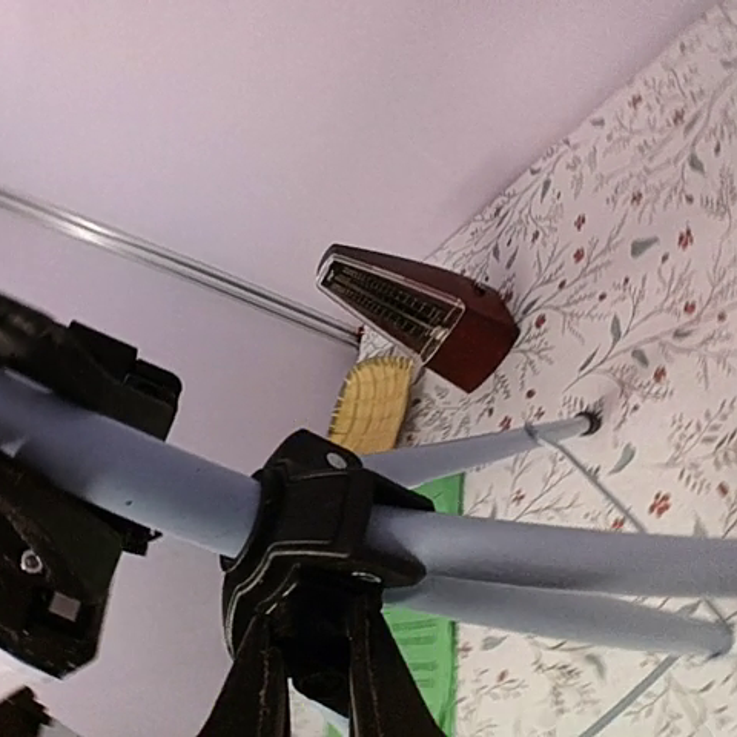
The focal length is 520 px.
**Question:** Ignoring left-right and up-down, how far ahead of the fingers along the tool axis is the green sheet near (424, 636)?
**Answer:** About 232 mm, forward only.

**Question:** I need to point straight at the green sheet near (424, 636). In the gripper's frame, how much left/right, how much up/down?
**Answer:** To center the green sheet near (424, 636) on the tool axis, the gripper moves 106 mm to the right and 336 mm down.

